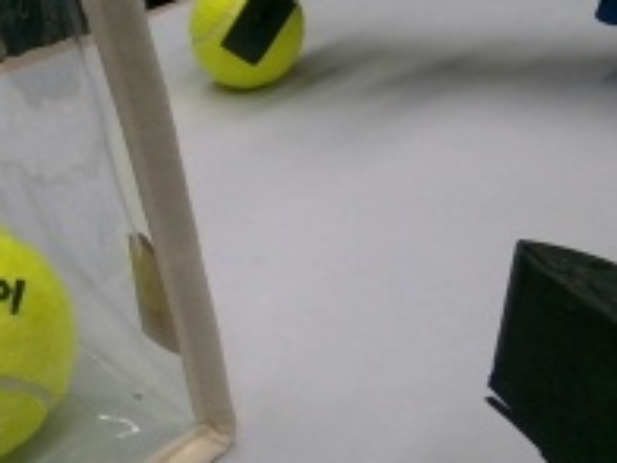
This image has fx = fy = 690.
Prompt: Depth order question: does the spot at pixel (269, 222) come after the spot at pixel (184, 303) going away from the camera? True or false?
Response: true

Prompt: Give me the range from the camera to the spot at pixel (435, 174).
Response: roughly 12.8 inches

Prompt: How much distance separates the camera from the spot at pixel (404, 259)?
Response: roughly 10.5 inches

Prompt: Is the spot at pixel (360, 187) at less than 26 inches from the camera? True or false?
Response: true

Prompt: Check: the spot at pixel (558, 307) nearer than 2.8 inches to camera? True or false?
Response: false

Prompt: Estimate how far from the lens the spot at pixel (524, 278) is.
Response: roughly 3.9 inches

